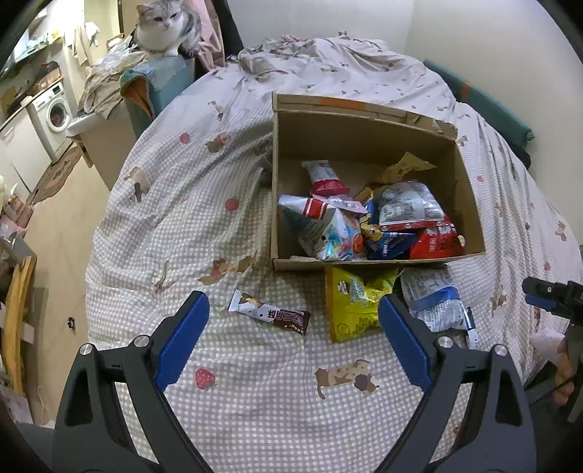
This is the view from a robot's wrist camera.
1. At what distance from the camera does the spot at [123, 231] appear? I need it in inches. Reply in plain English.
The spot at [123, 231] lies at roughly 10.3 in from the camera.
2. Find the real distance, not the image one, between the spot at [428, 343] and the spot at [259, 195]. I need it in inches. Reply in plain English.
The direct distance between the spot at [428, 343] and the spot at [259, 195] works out to 12.2 in.
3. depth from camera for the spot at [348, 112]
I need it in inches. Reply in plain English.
The distance from the camera to the spot at [348, 112] comes out to 15.7 in.
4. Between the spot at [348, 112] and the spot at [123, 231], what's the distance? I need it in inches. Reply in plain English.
Measured point to point, the spot at [348, 112] and the spot at [123, 231] are 18.0 in apart.
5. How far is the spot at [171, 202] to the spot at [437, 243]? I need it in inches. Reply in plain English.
The estimated distance from the spot at [437, 243] to the spot at [171, 202] is 15.6 in.
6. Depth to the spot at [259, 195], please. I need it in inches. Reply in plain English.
From the lens, the spot at [259, 195] is about 13.4 in away.
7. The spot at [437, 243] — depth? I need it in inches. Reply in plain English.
From the viewpoint of this photo, the spot at [437, 243] is 10.0 in away.
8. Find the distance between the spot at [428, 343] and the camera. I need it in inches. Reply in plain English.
Relative to the camera, the spot at [428, 343] sits at a depth of 2.6 in.
